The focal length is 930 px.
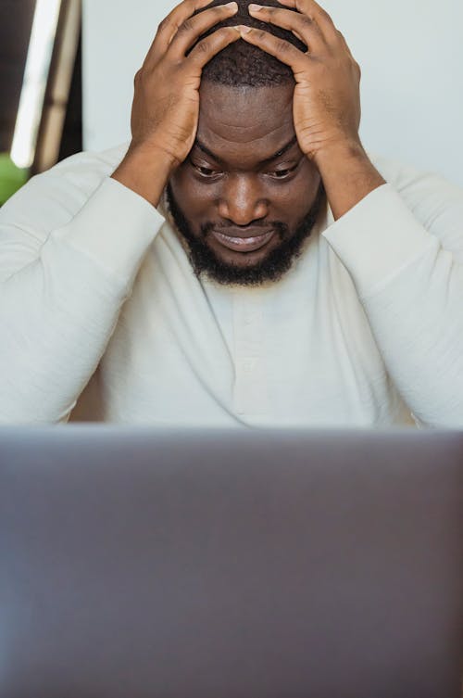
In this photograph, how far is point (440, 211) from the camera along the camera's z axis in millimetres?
1399

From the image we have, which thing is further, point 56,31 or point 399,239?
point 56,31

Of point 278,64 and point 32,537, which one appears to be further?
point 278,64

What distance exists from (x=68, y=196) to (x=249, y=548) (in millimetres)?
999

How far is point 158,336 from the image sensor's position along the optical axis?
4.71ft

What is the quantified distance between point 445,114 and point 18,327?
1383 mm

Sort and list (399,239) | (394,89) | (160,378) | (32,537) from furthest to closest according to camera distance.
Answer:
(394,89) → (160,378) → (399,239) → (32,537)

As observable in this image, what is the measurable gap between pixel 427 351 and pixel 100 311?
40 centimetres

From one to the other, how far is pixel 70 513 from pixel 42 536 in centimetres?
2

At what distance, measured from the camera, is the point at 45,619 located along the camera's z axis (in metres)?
0.57

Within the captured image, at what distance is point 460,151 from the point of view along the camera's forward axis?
2.18 metres

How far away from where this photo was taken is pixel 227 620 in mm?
576

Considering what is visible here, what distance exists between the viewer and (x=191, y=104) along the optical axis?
125 centimetres

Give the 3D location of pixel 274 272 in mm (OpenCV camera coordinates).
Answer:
(66, -116, 1423)

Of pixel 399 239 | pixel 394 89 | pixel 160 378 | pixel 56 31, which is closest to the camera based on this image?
pixel 399 239

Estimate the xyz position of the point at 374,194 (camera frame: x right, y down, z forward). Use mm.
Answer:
(177, -192, 1157)

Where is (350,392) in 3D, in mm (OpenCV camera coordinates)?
(183, 67, 1435)

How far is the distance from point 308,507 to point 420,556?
0.08 m

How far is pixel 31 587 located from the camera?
57cm

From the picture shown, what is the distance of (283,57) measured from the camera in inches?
48.8

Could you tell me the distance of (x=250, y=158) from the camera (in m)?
1.28

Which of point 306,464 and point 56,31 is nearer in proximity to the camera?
point 306,464

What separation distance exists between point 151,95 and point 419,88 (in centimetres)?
110
